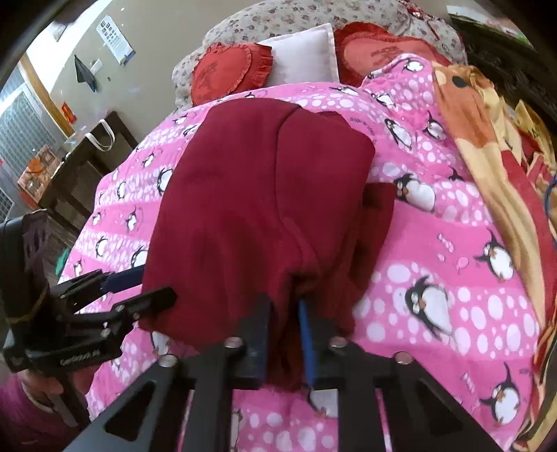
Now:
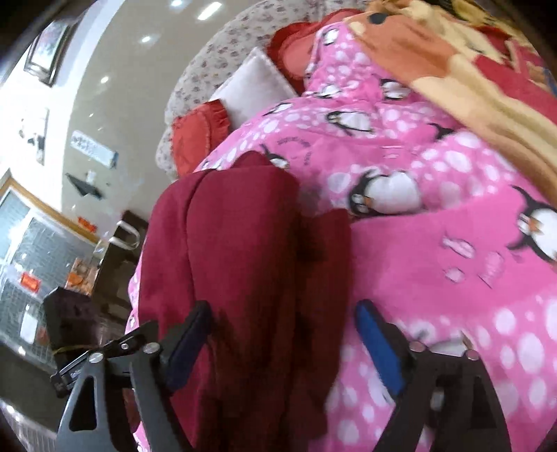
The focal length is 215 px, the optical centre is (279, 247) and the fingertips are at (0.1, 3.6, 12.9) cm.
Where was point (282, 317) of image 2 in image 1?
[351, 236]
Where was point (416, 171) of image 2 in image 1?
[436, 190]
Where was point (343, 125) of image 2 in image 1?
[394, 133]
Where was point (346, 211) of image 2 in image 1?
[396, 189]
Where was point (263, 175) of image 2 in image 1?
[358, 137]
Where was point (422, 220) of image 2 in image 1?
[430, 218]
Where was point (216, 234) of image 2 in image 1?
[309, 159]
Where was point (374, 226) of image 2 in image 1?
[402, 207]
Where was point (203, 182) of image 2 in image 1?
[296, 113]
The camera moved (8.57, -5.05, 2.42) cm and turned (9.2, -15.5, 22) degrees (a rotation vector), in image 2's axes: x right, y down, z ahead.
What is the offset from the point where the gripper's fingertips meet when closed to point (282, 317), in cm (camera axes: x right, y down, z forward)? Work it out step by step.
Same point in image 1: (351, 236)
Lens distortion: small
With the camera's turn undone = (351, 236) rotated by (-9.2, 15.5, -22) degrees = (418, 229)
Disparity in x = 418 − 282 = 136 px
Pixels from centre = 418 − 279 = 139 px
Depth = (focal length × move right − pixels from centre × move ahead) / disparity = (215 × 8.57 − 139 × 2.42) / 136 = (1842.55 − 336.38) / 136 = 1506.17 / 136 = 11.1 cm
Right of the camera = (x − centre x) × depth / focal length = (282 − 279) × 11.1 / 215 = 0.2 cm
Down from the camera = (y − centre y) × depth / focal length = (317 − 247) × 11.1 / 215 = 3.6 cm
From the fingertips = (right, down, depth) − fingertips = (0.2, 3.6, 11.1) − (0.1, 3.6, 12.9) = (0.1, 0.0, -1.8) cm
Would closing now pinch that exact spot? yes
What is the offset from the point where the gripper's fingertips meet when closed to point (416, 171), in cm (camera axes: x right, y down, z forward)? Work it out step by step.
Same point in image 1: (436, 190)
Lens distortion: too large to triangulate
Depth ≈ 11.9 cm
Right of the camera ≈ 9.4 cm
Down from the camera ≈ -5.2 cm
From the fingertips = (right, down, depth) − fingertips = (9.4, -5.2, 11.9) − (0.1, 3.6, 12.9) = (9.3, -8.8, -1.0) cm
Would closing now pinch that exact spot? no
